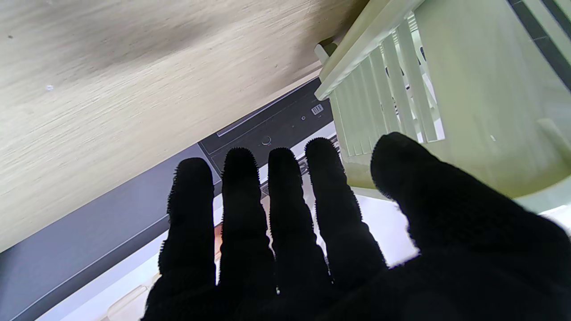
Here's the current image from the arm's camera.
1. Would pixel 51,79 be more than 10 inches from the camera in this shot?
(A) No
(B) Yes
A
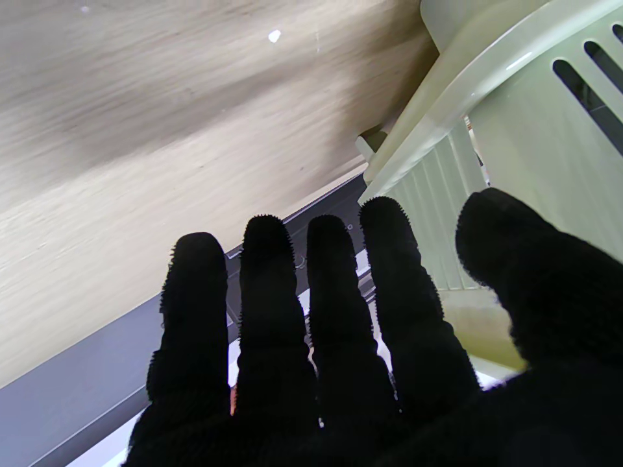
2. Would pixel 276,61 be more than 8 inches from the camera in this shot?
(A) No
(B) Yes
A
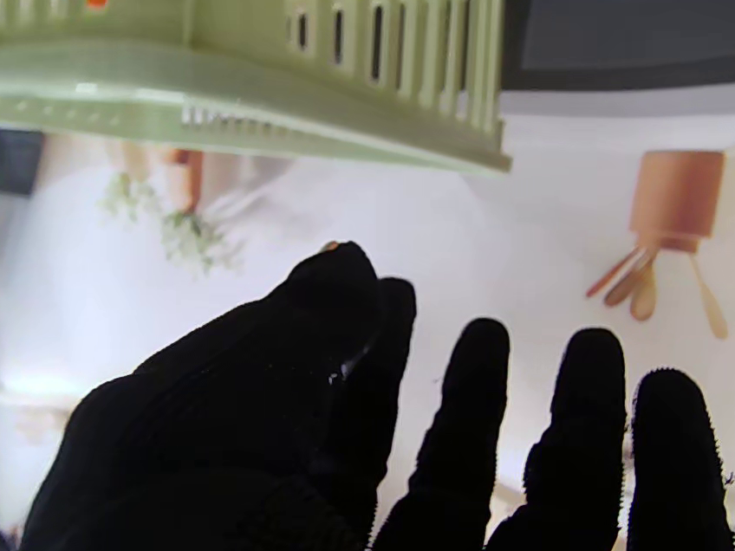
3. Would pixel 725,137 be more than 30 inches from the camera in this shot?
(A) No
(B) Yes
A
